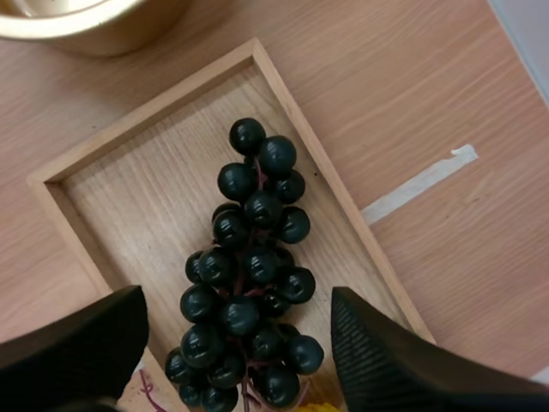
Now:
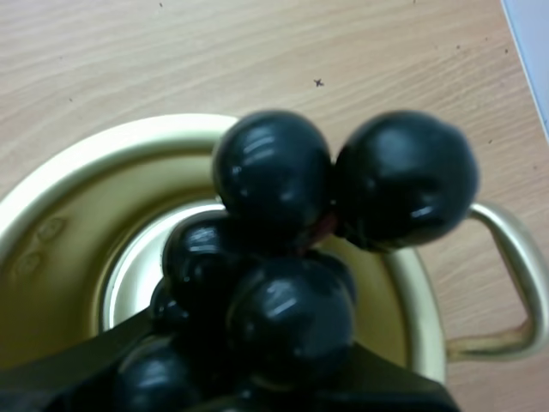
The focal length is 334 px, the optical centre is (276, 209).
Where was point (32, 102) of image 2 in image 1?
out of view
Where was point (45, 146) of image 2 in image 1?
out of view
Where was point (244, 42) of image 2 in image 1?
out of view
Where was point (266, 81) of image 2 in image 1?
out of view
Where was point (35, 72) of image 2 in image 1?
out of view
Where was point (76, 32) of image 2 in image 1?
out of view
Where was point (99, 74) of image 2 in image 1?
out of view
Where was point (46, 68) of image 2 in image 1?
out of view
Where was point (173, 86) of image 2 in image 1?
out of view
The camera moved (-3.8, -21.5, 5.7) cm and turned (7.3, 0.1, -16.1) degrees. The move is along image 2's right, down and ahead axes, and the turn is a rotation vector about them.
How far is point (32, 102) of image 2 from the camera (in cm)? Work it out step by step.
In image 1: out of view, so can't triangulate
Estimated depth ≈ 18.2 cm
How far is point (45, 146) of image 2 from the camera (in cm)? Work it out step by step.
In image 1: out of view, so can't triangulate
Estimated depth ≈ 18.0 cm
